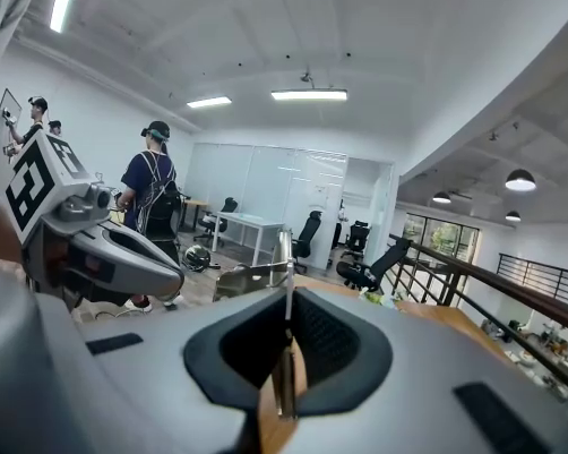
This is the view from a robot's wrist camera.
> Say how far pixel column 301, row 138 is from pixel column 272, row 240. Answer in metres. Leave out the unit.
2.31
> Please verify whether the lens is less than 6 m from pixel column 272, row 240. Yes or no?
yes
> Tell me the distance from the viewpoint to pixel column 181, row 114. Answer in metres. Leave out the unit.
4.02
> In this picture, how far from the camera is pixel column 356, row 108 (metres)? Leave out the unit.
2.72
> How far from the camera would you say pixel column 274, row 217 is (metres)? Leave out the unit.
3.64
> What's the depth of pixel column 301, row 138 in this frame (metres)? Leave out the unit.
3.37
> Is pixel column 347, row 51 less than 1 m away from where the picture was taken? Yes or no?
no
> Camera distance of pixel column 198, row 181 (metres)? Leave out the unit.
4.34
